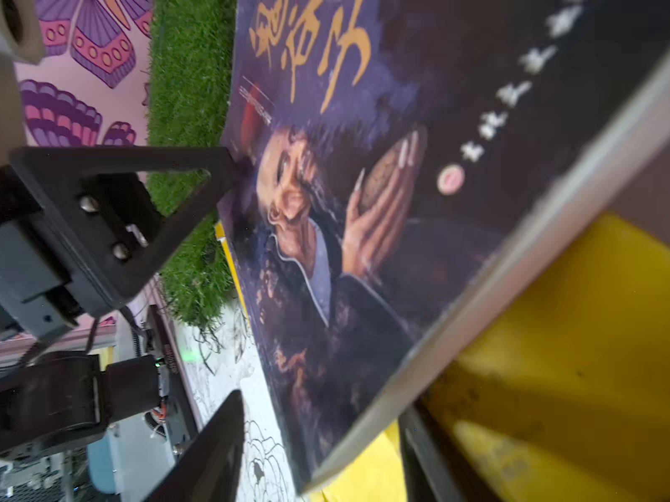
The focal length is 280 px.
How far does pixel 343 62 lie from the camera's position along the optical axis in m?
0.082

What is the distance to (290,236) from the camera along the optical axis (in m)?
0.106

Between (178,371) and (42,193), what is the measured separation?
1.036 ft

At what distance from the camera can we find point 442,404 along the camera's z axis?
0.288ft

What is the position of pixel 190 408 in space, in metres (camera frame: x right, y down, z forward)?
(-0.169, 0.172, 0.324)

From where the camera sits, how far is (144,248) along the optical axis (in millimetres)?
121

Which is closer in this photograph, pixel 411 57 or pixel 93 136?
pixel 411 57

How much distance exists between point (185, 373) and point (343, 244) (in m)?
0.342

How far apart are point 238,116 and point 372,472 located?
0.177 m

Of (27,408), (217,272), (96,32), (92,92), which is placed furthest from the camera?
(92,92)

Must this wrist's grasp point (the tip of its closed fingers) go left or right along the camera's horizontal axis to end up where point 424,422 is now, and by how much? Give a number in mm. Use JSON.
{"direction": "right", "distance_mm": 30}

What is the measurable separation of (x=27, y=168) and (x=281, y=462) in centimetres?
21.6

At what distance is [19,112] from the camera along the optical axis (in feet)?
0.418

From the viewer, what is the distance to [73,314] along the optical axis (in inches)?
4.50

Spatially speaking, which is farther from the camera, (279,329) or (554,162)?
(279,329)

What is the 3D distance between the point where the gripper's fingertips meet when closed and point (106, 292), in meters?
0.095

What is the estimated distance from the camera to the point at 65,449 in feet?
0.866

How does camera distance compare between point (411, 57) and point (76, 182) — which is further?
point (76, 182)

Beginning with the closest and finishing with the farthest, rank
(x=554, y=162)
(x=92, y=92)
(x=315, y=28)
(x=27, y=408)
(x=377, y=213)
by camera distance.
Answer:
(x=554, y=162), (x=377, y=213), (x=315, y=28), (x=27, y=408), (x=92, y=92)

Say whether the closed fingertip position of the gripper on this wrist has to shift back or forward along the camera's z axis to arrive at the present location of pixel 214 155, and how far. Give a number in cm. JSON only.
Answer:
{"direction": "forward", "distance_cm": 3.8}

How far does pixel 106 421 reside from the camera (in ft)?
0.969

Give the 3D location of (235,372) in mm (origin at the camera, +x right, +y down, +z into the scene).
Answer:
(-89, 101, 250)

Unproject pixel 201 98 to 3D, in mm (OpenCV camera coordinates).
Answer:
(-114, -121, 231)

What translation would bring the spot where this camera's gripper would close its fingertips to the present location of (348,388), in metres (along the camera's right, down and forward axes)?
(0.010, -0.013, -0.017)

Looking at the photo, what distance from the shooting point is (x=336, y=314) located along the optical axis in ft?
0.278

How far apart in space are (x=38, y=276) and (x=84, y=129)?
456mm

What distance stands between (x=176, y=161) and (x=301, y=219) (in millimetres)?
71
